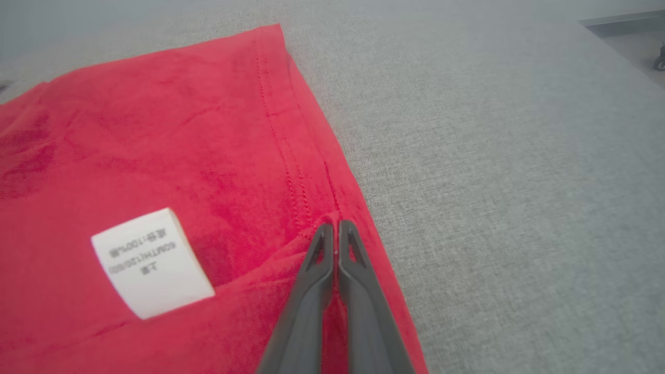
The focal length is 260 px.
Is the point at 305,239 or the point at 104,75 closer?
the point at 305,239

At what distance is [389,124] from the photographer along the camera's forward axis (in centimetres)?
13.0

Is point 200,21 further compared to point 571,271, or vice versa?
point 200,21

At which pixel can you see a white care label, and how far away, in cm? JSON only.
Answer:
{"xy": [150, 262], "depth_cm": 7.7}

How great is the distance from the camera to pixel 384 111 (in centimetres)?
13.5

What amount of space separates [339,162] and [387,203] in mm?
28

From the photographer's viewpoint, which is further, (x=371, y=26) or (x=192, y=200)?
(x=371, y=26)

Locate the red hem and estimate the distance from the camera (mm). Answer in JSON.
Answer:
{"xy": [334, 219], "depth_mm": 101}

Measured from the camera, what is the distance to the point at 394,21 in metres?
0.177

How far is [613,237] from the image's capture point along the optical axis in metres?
0.099

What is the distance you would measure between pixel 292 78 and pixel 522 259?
0.455ft

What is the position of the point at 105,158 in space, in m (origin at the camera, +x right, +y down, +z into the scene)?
(-0.109, -0.024, 0.121)

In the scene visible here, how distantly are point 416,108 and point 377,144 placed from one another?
1.28 inches

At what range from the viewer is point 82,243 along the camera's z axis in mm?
104

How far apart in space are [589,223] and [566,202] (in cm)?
1.2

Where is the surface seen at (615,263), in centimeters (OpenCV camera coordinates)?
(11.1, 2.2, 9.4)

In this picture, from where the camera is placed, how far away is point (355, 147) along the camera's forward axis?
0.410ft

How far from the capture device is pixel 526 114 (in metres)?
0.128

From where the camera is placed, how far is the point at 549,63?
0.144 m
